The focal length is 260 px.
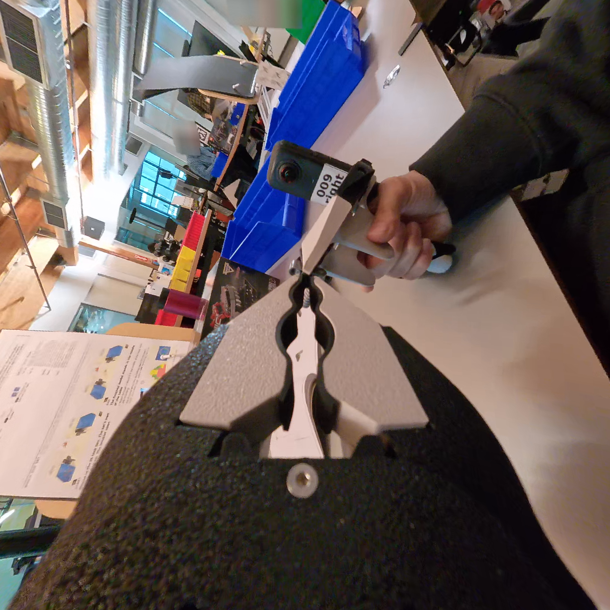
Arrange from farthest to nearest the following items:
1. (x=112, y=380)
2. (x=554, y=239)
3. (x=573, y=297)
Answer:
(x=112, y=380), (x=554, y=239), (x=573, y=297)

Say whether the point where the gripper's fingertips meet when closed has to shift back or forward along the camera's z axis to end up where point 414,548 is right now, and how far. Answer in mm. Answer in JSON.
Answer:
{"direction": "back", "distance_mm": 111}

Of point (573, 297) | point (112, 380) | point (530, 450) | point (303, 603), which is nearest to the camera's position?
point (303, 603)

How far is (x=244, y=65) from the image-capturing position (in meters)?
1.09

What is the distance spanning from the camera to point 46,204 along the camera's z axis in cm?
424.2

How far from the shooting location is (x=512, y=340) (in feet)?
0.63

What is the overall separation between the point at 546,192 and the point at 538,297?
136 millimetres

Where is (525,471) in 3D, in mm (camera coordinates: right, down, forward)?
(142, 107, 165)

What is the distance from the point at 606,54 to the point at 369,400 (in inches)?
10.84

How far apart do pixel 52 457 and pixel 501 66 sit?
1.03m

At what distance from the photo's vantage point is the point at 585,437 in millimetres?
148

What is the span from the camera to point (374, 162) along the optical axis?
1.356 feet

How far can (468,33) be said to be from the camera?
0.80 metres

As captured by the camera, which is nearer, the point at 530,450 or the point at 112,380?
the point at 530,450

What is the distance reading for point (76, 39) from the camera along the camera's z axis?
4.39 meters

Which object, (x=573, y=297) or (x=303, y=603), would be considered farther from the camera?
(x=573, y=297)

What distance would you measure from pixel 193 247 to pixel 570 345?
2.33m

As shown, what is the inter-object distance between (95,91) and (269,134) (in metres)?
6.62

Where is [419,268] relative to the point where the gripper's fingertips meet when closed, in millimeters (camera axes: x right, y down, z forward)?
(100, -17, 70)

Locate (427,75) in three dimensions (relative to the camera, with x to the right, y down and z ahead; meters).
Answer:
(0.175, -0.327, 0.366)

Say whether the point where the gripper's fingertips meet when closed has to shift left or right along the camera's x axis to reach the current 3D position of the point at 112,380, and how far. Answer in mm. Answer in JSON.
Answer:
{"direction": "left", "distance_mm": 383}

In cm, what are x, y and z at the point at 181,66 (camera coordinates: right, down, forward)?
(-51.1, -98.6, 105.7)

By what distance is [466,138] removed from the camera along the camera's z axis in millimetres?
211

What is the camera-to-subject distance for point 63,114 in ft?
10.84

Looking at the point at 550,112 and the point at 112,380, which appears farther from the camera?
the point at 112,380

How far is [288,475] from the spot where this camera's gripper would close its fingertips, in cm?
11.3

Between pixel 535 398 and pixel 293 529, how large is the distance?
0.665 ft
